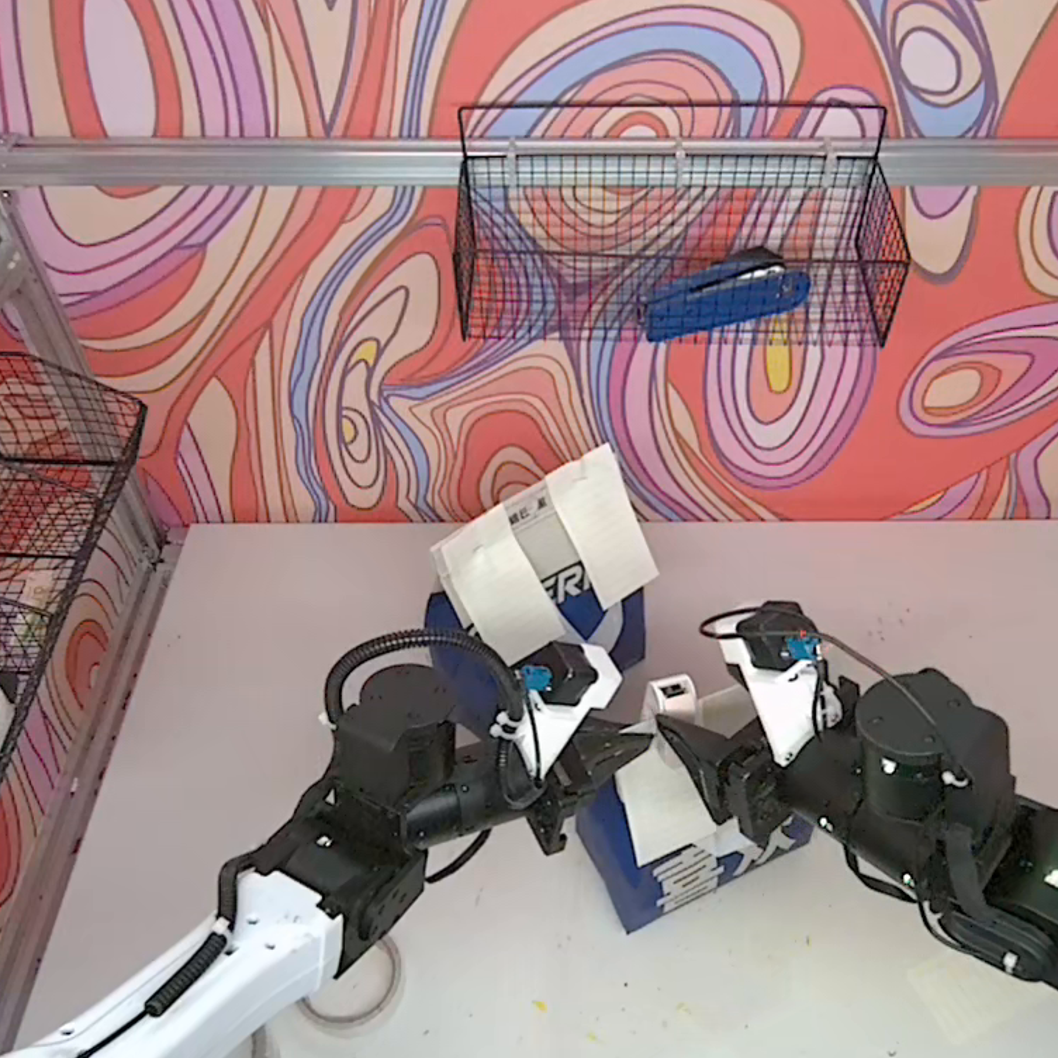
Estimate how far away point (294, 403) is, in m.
1.126
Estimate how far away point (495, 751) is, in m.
0.655
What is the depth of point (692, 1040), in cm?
86.0
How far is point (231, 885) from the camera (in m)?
0.555
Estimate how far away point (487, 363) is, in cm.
109.6
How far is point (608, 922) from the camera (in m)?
0.910
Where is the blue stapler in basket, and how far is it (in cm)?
(732, 300), 92.4 cm
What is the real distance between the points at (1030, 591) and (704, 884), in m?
0.582
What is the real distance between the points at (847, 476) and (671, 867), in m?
0.574
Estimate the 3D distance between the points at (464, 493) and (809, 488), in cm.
40.7
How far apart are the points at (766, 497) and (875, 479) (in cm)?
13.0
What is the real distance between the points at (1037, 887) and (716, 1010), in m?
0.430
